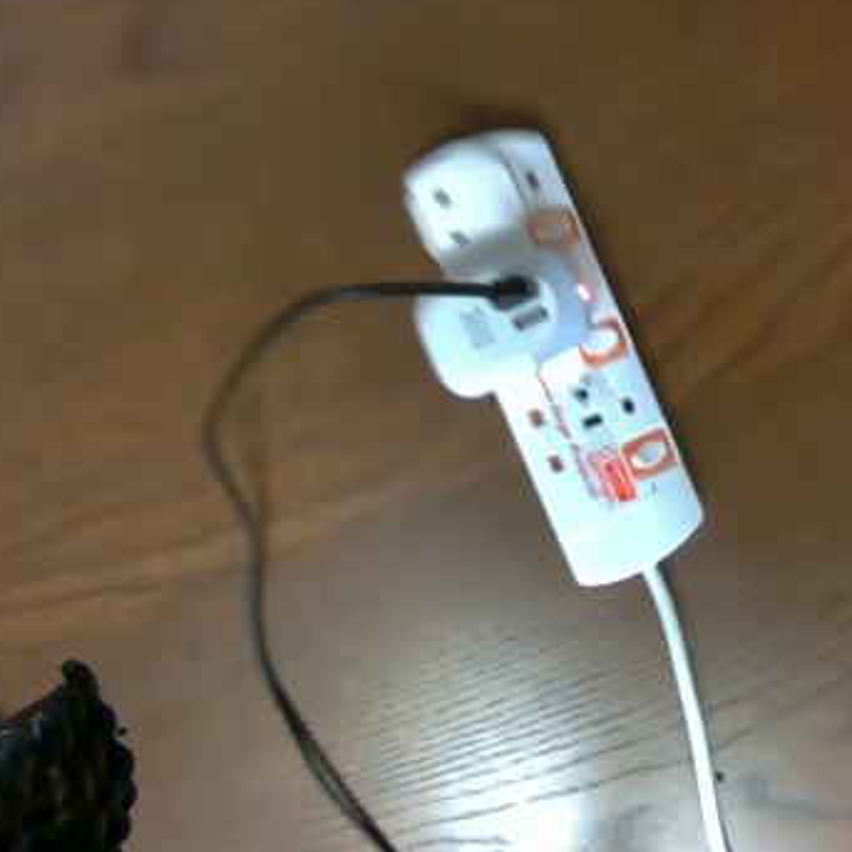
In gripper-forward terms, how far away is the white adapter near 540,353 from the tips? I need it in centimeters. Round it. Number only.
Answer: 24
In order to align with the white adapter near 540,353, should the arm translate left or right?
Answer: right
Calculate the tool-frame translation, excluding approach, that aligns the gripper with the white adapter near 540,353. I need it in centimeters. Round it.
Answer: 2 to the right / 4 down
